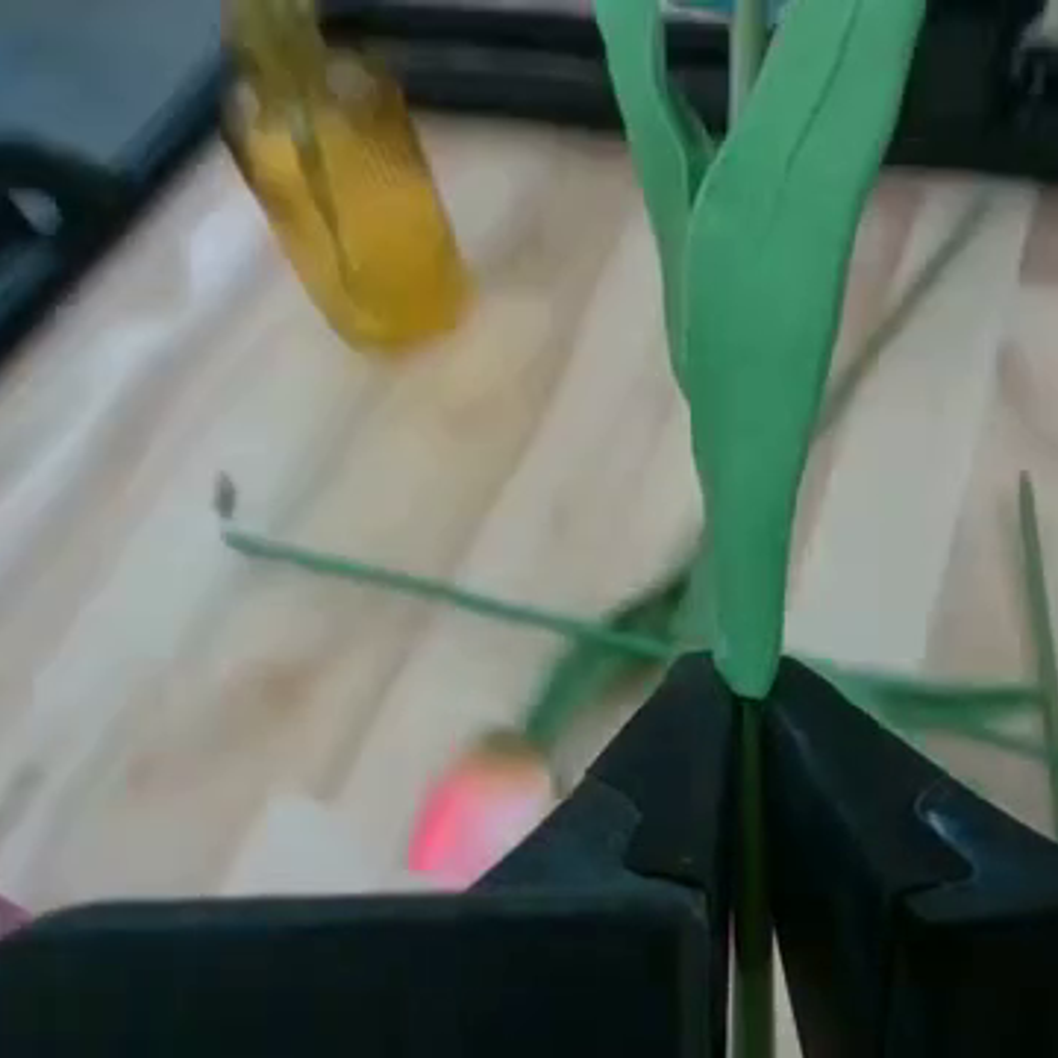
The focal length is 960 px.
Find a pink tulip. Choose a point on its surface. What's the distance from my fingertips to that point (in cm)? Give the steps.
Where the fingertips would meet: at (741, 705), depth ≈ 11.0 cm
Pink tulip: at (489, 803), depth ≈ 24.9 cm
Forward = object depth − fingertip depth = 24.9 − 11.0 = 13.9 cm
Right of the fingertips ≈ -5.3 cm
Down from the fingertips ≈ 5.0 cm
Distance = √(forward² + right² + down²) = √(13.9² + (-5.3)² + 5.0²) = 15.7 cm
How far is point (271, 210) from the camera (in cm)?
34.6
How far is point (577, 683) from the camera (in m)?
0.29
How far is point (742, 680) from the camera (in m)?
0.10
